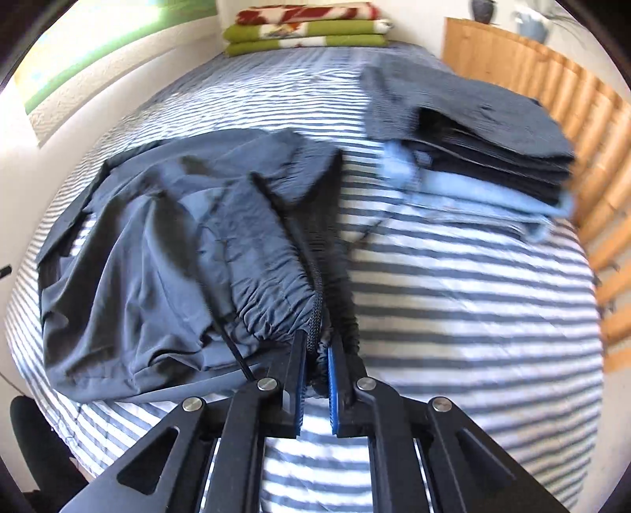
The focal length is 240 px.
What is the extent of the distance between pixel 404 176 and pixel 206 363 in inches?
8.66

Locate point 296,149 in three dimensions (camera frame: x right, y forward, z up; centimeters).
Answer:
(-2.0, 23.9, 13.0)

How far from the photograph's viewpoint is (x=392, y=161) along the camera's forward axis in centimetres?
20.0

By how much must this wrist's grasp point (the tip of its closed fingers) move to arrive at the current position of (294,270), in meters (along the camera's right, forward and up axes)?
(-0.012, 0.008, 0.036)

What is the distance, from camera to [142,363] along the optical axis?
5.71 inches

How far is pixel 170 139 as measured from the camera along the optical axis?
36.3 centimetres

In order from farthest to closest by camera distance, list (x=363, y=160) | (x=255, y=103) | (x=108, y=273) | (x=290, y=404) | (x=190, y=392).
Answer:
(x=255, y=103) > (x=363, y=160) > (x=108, y=273) > (x=190, y=392) > (x=290, y=404)

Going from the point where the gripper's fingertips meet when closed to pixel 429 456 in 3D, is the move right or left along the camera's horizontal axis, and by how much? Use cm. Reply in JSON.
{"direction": "right", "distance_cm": 3.2}

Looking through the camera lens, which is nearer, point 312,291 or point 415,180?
point 312,291

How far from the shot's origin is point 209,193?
0.199 meters

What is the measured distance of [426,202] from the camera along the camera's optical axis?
0.202m

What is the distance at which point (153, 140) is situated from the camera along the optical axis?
15.28 inches

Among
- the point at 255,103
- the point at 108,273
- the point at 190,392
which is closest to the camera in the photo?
the point at 190,392

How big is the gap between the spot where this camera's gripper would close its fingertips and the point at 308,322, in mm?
15

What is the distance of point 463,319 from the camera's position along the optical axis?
0.168 meters

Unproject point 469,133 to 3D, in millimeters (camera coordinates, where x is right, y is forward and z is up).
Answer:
(130, 147, 114)

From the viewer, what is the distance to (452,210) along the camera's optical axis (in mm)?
195

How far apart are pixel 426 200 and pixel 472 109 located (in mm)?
117

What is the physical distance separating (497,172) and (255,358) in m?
0.244

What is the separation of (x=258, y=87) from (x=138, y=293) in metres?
0.523

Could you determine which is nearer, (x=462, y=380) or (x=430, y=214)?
(x=462, y=380)

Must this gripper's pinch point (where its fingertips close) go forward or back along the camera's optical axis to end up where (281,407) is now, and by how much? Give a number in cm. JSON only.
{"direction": "back", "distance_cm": 6.1}

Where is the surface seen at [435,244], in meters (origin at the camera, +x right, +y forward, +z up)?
(0.111, 0.201, 0.023)

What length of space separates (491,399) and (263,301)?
19.1 centimetres

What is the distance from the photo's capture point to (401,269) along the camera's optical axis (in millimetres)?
194

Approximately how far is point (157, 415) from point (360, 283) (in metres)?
0.212

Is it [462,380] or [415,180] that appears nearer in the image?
[462,380]
